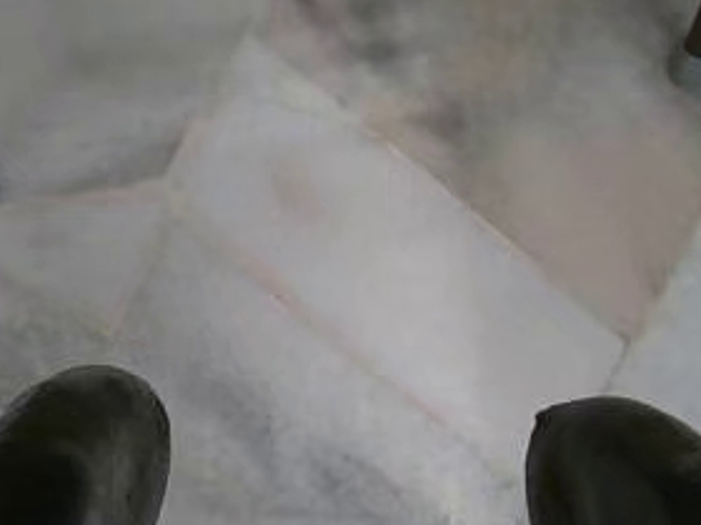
The surface at (x=564, y=123) is how far from the surface at (x=304, y=426)? [centimetres]
Answer:
approximately 26.3 cm
The surface at (x=199, y=451) is how far from the surface at (x=106, y=156)? [centimetres]
Answer:
approximately 20.5 cm
The surface at (x=499, y=316) is how far from the surface at (x=694, y=281)? [centimetres]
Answer:
approximately 12.9 cm
Estimate depth: the surface at (x=564, y=123). [centimetres]
Answer:
approximately 68.5 cm
How far is the surface at (x=106, y=156) from me, looking through this camera? [centimetres]
Answer:
approximately 66.4 cm
